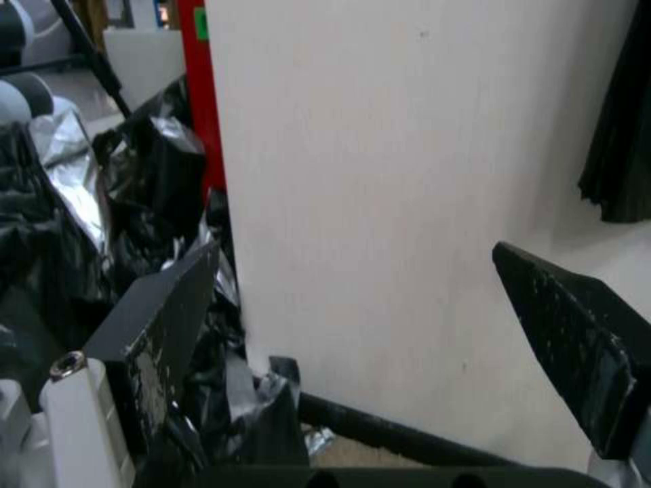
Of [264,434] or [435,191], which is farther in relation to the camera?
[264,434]

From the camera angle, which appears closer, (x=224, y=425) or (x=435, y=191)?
(x=435, y=191)

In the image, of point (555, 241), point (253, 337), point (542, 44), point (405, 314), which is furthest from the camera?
point (253, 337)

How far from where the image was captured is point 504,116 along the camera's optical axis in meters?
0.35

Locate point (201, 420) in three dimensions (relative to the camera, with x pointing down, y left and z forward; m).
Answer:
(0.189, 0.176, 0.471)

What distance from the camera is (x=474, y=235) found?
40.0 centimetres

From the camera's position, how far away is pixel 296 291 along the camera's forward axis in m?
0.53

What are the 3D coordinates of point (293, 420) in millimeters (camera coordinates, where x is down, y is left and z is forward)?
(221, 51, 551)

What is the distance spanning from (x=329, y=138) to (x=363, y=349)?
250 mm

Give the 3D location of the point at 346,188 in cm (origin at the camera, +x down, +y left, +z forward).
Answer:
(-5.5, -2.8, 43.7)

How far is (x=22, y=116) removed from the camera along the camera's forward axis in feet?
1.51

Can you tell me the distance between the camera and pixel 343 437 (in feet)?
1.90

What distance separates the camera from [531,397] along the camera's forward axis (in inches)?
17.58

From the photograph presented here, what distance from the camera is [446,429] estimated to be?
51.4cm

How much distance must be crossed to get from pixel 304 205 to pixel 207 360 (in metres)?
0.23

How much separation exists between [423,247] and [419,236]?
0.01 meters

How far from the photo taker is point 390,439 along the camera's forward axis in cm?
55.2

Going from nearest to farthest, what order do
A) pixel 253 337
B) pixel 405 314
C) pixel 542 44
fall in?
pixel 542 44 → pixel 405 314 → pixel 253 337

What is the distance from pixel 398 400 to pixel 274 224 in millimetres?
287

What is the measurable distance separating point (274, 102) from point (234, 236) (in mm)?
181

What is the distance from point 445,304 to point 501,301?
6.7cm

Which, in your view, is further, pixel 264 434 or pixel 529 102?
pixel 264 434

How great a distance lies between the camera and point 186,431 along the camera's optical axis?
17.31 inches
